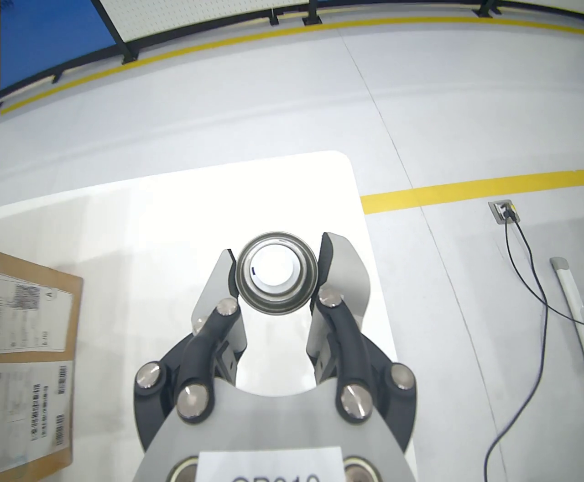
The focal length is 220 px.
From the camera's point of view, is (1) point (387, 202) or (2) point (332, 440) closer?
(2) point (332, 440)

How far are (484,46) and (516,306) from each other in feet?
6.08

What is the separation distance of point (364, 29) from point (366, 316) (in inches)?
85.99

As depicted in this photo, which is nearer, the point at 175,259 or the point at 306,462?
the point at 306,462

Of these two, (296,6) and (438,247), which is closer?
(438,247)

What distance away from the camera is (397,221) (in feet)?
3.12

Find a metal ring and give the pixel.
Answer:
(276, 280)

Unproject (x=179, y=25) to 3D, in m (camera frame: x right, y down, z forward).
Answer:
(-0.816, -1.708, 1.598)

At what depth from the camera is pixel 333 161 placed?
329 mm

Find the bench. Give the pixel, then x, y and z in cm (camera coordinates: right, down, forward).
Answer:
(182, 215), at (-14.8, -3.7, 32.1)

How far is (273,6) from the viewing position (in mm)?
1562

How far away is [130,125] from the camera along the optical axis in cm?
138.2

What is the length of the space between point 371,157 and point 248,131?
2.296ft

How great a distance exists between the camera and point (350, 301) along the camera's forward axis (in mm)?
92

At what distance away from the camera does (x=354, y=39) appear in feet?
4.91

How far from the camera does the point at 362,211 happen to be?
29.7cm

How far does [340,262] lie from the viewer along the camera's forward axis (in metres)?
0.10

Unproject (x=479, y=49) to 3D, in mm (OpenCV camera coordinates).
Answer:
(1401, -1381, 1368)

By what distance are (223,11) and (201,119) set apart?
1052mm
